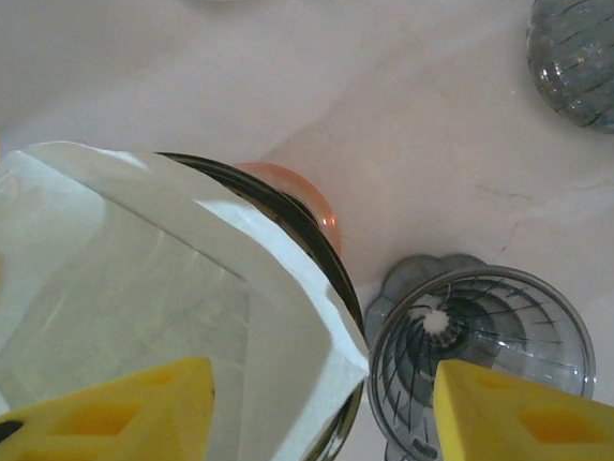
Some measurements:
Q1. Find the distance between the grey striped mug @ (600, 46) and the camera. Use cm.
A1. 20.3 centimeters

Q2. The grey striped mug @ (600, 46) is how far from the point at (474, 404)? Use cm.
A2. 21.5 centimeters

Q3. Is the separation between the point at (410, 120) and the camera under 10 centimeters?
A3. no

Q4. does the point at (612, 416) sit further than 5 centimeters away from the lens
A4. yes

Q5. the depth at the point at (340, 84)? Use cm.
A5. 26.1 centimeters

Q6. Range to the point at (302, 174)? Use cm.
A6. 26.9 centimeters

